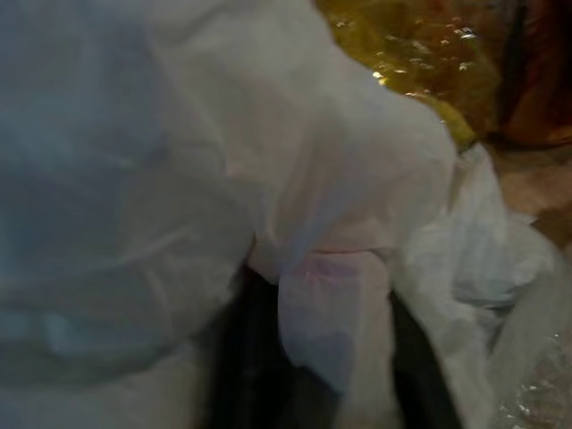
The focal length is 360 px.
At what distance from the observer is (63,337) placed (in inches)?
2.95

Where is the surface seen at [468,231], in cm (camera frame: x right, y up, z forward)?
(5.6, -0.6, 11.0)

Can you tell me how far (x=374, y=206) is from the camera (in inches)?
2.67

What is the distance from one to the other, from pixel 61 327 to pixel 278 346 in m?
0.046

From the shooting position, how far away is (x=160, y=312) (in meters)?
0.072

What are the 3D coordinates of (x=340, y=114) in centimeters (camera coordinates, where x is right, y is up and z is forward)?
(1.0, 1.6, 6.3)

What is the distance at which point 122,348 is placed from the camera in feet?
0.237

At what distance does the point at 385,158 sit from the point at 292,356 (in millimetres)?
41

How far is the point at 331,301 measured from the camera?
0.223ft

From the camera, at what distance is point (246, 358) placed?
0.063m

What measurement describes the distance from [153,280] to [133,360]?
0.053 feet

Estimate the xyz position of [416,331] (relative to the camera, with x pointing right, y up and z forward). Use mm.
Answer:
(22, -20, 61)

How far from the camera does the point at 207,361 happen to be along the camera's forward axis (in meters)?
0.070

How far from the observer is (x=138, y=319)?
0.072 metres

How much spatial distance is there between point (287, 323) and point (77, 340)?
44 mm

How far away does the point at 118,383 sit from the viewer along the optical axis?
7.0 cm
